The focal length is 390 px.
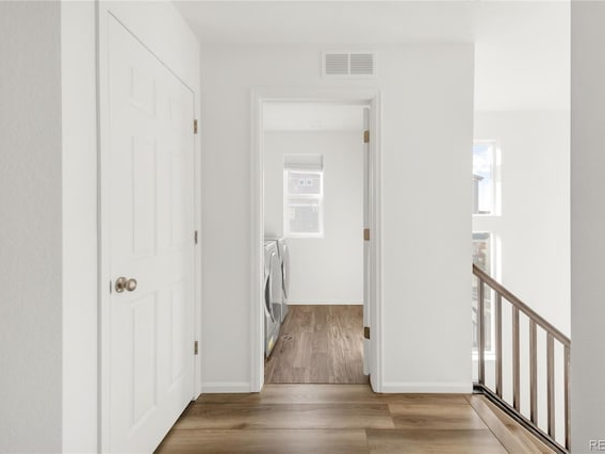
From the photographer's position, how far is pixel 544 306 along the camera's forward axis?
159 inches

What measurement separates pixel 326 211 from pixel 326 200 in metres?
0.14

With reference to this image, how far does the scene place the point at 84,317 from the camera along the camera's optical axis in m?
1.40

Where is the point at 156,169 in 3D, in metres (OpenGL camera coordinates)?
(-0.72, 0.28, -1.94)

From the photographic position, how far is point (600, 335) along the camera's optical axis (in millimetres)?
1109

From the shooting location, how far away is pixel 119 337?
1.63 meters

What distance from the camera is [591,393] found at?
116 centimetres

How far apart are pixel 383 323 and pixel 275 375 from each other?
910 millimetres

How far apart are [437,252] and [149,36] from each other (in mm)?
2031

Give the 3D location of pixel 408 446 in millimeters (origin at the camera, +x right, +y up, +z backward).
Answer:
(542, -1117, -1960)

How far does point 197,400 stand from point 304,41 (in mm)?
2391

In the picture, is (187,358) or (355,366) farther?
(355,366)

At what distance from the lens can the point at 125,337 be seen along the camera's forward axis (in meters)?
1.67

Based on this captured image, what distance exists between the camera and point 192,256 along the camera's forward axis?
94.8 inches

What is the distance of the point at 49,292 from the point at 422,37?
2.40 m

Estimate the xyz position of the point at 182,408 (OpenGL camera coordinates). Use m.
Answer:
(-0.70, -1.06, -2.30)

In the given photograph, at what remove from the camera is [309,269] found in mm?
5102

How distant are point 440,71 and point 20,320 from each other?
254 centimetres

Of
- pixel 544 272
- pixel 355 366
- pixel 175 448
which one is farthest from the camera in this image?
pixel 544 272

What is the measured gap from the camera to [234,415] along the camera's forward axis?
7.50ft

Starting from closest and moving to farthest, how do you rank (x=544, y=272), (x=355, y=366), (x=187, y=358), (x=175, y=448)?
(x=175, y=448) < (x=187, y=358) < (x=355, y=366) < (x=544, y=272)

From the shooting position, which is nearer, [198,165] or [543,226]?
[198,165]

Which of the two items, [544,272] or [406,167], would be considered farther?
[544,272]
